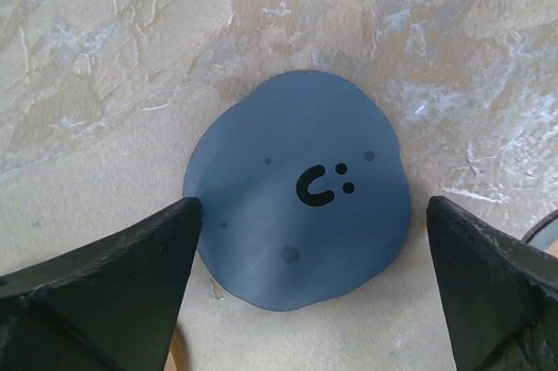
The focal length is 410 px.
> Estimate the left/right move needed to align the gripper with the blue coaster at [296, 176].
Left by 0.006 meters.
> Compute the depth of the blue coaster at [296, 176] in camera coordinates.
Roughly 0.152 meters.
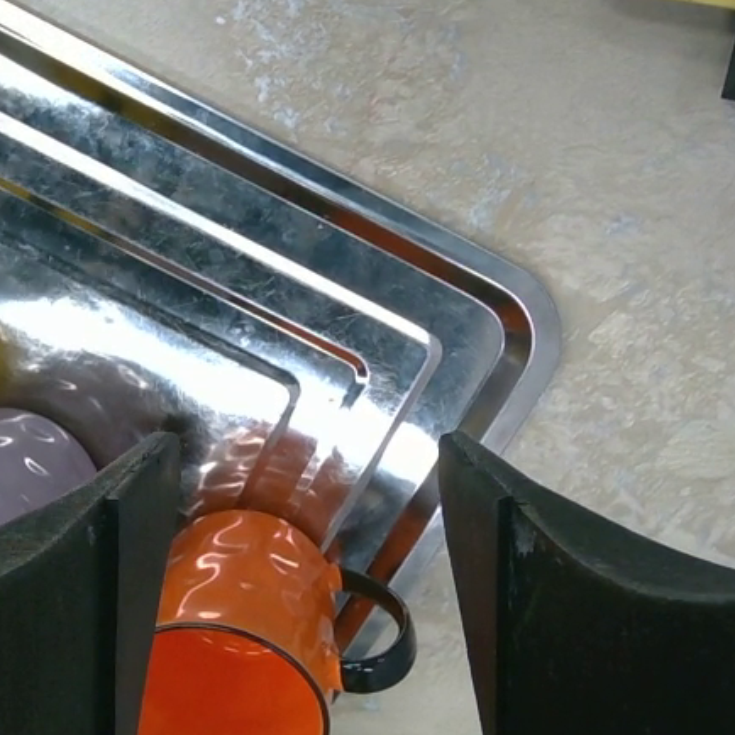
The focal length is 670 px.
> Estimate the left/right move needed to align the gripper with the orange-red cup at [246, 673].
Left by 0.030 meters.
> Compute the depth of the orange-red cup at [246, 673] in camera coordinates.
Roughly 0.309 meters.
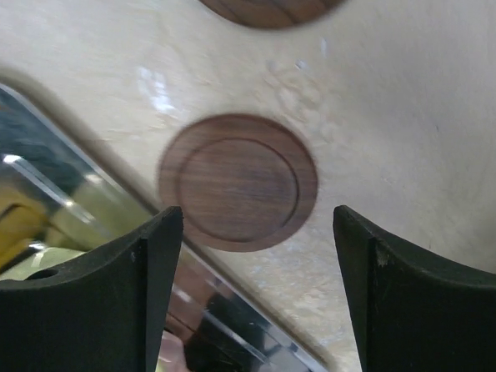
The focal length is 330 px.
> Estimate the left/right move needed to align the gripper with the dark brown coaster at [240, 175].
Left by 0.010 meters.
> Compute the depth of the dark brown coaster at [240, 175] in camera coordinates.
Roughly 0.186 meters.
